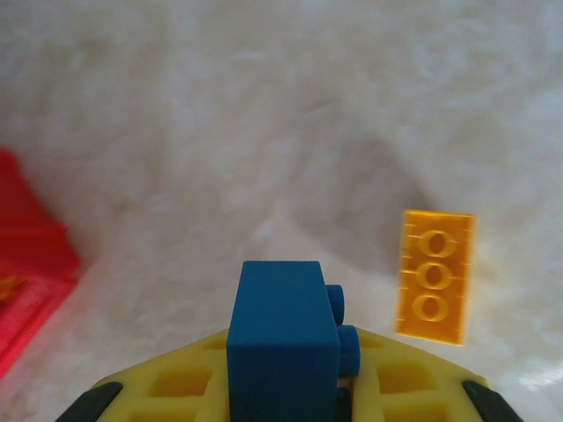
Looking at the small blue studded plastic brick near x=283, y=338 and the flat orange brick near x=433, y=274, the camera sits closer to the small blue studded plastic brick.
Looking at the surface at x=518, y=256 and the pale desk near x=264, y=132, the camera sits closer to the surface at x=518, y=256.
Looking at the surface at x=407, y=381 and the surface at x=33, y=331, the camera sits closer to the surface at x=407, y=381.
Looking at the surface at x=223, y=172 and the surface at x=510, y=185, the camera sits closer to the surface at x=510, y=185.
